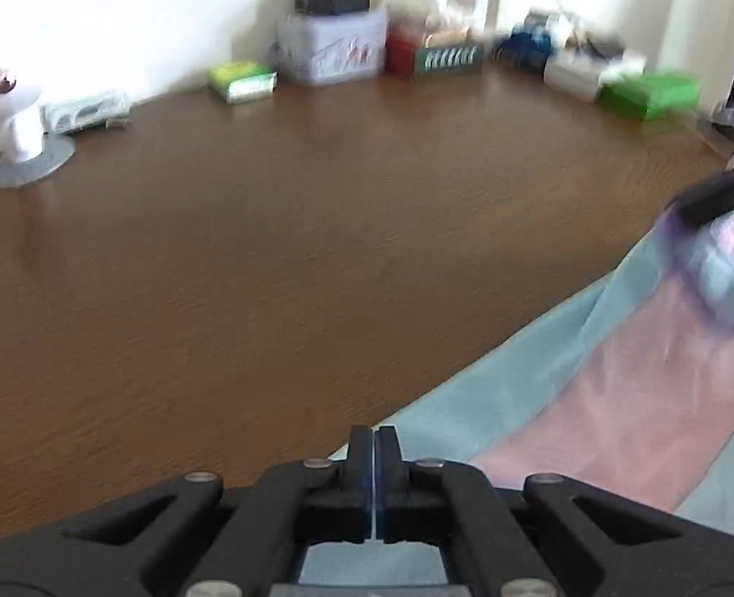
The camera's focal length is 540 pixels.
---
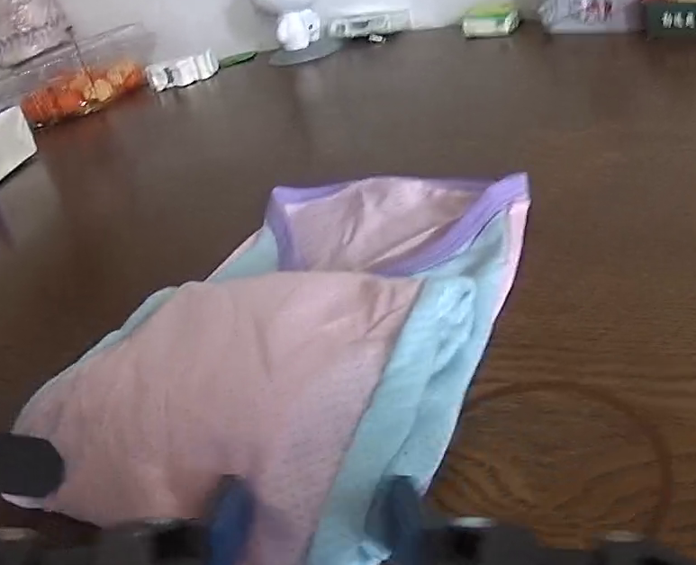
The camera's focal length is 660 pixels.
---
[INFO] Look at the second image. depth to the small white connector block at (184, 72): 779 millimetres
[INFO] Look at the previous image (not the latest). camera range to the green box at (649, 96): 494 millimetres
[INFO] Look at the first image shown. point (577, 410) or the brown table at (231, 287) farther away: the brown table at (231, 287)
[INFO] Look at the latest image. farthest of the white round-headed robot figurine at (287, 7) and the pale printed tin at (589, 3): the white round-headed robot figurine
